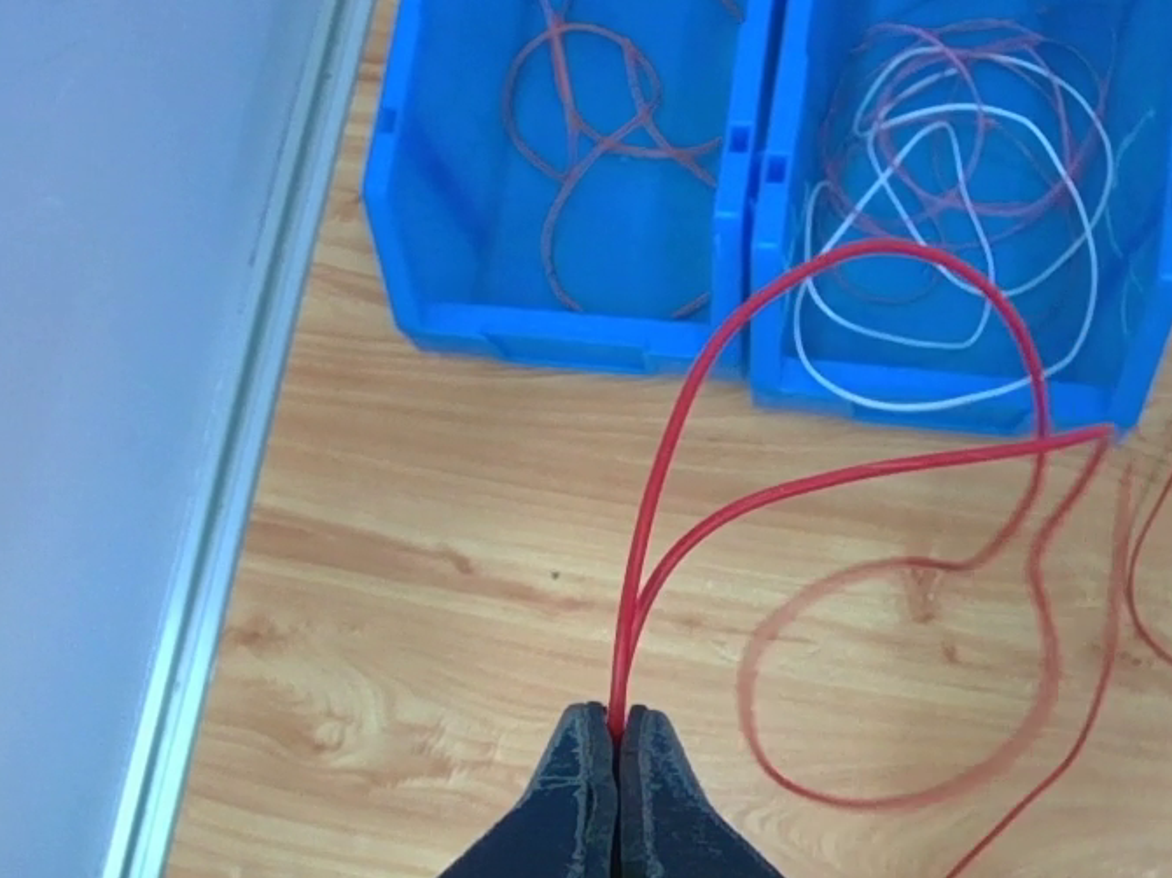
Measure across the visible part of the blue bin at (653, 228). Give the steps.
Physical span ≈ 15.4 cm
Edges: (376, 122), (754, 172)
Apparent span = sqrt((754 - 376)^2 + (172 - 122)^2) = 381 px
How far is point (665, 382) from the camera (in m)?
0.53
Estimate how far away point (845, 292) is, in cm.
51.9
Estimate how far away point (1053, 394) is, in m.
0.45
